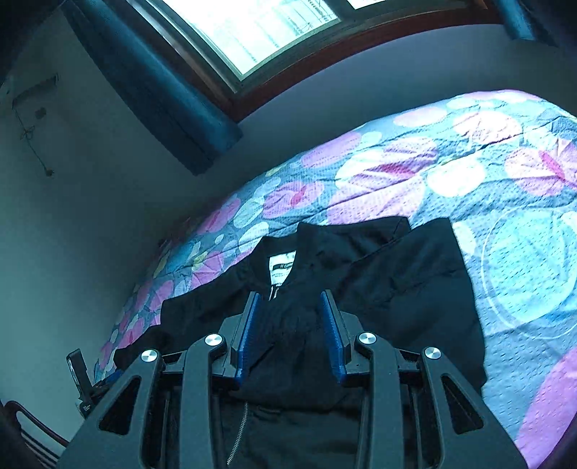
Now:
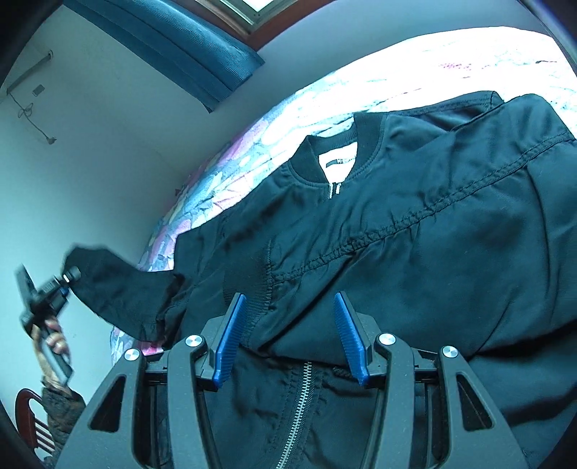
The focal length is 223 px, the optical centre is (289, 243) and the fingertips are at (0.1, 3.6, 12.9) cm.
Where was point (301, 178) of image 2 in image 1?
[254, 276]
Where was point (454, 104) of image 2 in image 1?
[369, 228]
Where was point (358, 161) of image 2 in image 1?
[293, 270]
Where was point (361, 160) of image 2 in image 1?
[295, 270]
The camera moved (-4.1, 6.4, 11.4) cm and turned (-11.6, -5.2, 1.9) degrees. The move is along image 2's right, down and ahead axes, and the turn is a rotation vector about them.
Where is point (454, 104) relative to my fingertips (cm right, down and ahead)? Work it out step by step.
Same point in image 1: (369, 228)
Lens distortion: too large to triangulate
Estimated depth ≈ 15.5 cm
Right of the camera ≈ 18.0 cm
Down from the camera ≈ -15.1 cm
Offset = (right, down, depth) - fingertips = (18.0, -15.1, 15.5) - (0.1, 3.6, 12.9) = (17.9, -18.7, 2.6) cm
Between the fingers? no
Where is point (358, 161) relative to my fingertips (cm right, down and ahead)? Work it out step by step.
Same point in image 1: (293, 270)
Lens distortion: too large to triangulate
Estimated depth ≈ 23.0 cm
Right of the camera ≈ 7.8 cm
Down from the camera ≈ -9.2 cm
Offset = (right, down, depth) - fingertips = (7.8, -9.2, 23.0) - (0.1, 3.6, 12.9) = (7.7, -12.8, 10.1) cm
Between the fingers? no
